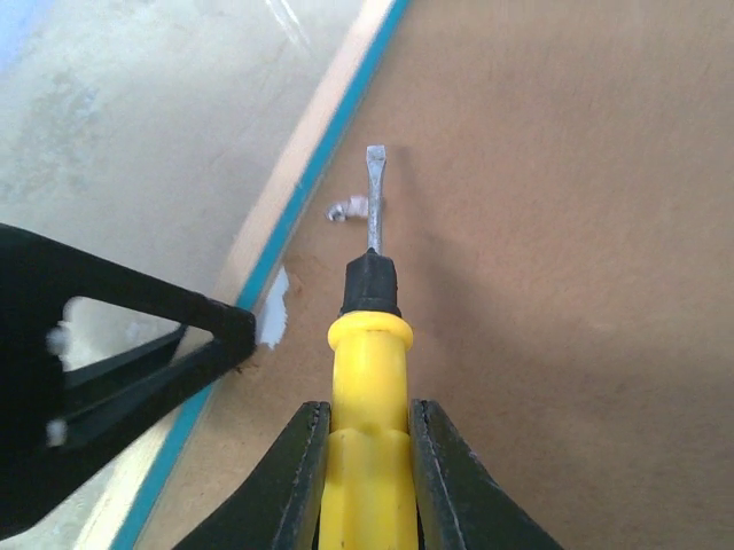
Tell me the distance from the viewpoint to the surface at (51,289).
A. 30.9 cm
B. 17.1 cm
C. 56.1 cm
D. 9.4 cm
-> D. 9.4 cm
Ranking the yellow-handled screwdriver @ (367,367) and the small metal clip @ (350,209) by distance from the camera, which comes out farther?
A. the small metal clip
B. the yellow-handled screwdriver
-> A. the small metal clip
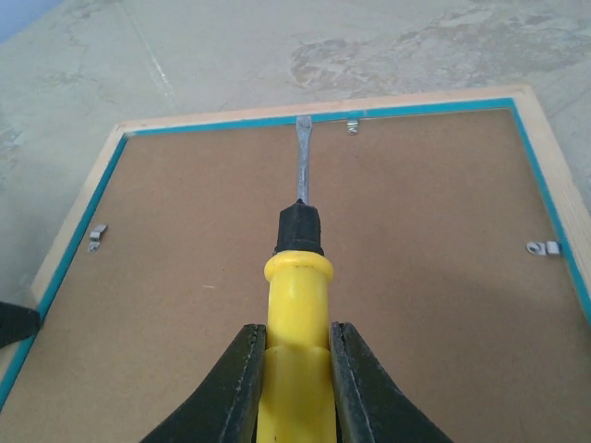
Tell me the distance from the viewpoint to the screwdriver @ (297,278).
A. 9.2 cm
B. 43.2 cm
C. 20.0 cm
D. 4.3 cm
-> A. 9.2 cm
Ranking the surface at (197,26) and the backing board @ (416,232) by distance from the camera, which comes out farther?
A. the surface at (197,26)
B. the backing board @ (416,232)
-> A. the surface at (197,26)
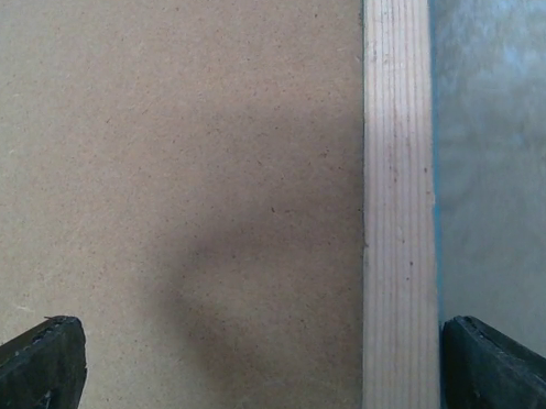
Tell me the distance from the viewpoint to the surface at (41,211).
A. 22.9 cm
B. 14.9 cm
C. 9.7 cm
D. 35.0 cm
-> B. 14.9 cm
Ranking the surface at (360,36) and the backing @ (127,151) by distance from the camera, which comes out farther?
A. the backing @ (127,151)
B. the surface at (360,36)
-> A. the backing @ (127,151)
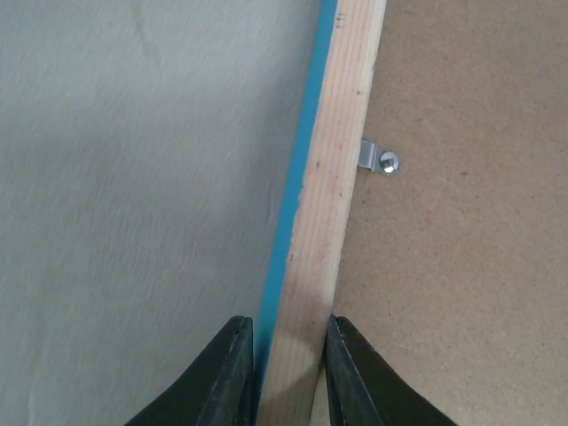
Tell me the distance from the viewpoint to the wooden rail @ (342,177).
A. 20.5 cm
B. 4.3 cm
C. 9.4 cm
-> C. 9.4 cm
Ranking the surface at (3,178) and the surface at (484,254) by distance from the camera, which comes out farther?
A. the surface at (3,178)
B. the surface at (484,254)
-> B. the surface at (484,254)
